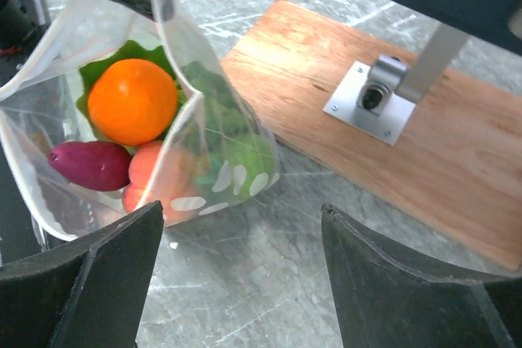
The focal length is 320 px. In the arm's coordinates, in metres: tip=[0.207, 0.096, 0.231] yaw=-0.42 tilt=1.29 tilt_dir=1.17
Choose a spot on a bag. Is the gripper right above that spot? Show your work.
Bag: at (178, 159)
Going straight down, the gripper lands at: (260, 270)
Error right in the image: about -0.043 m
Error up in the image: about 0.045 m
Image right, in the arm's axes = (cos(yaw), sin(yaw)) = (cos(-0.42), sin(-0.42)) = (0.913, -0.408)
Image up, in the arm's axes = (-sin(yaw), cos(yaw)) = (0.408, 0.913)
Move = error right * image right + error up * image up = -0.043 * (0.913, -0.408) + 0.045 * (0.408, 0.913) = (-0.021, 0.059) m
Goal = tip + move = (0.207, 0.096) + (-0.021, 0.059) = (0.186, 0.155) m
Length of the move = sqrt((-0.021)^2 + 0.059^2) = 0.063 m
Lined up (within 0.02 m)? 0.063 >= 0.02, so no
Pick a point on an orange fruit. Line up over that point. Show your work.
Orange fruit: at (133, 97)
Going straight down, the gripper lands at: (260, 270)
Error right in the image: about -0.095 m
Error up in the image: about 0.115 m
Image right, in the arm's axes = (cos(yaw), sin(yaw)) = (cos(-0.42), sin(-0.42)) = (0.913, -0.408)
Image up, in the arm's axes = (-sin(yaw), cos(yaw)) = (0.408, 0.913)
Move = error right * image right + error up * image up = -0.095 * (0.913, -0.408) + 0.115 * (0.408, 0.913) = (-0.040, 0.144) m
Goal = tip + move = (0.207, 0.096) + (-0.040, 0.144) = (0.167, 0.240) m
Length of the move = sqrt((-0.040)^2 + 0.144^2) = 0.149 m
Lined up before moving (within 0.02 m)? 0.149 >= 0.02, so no
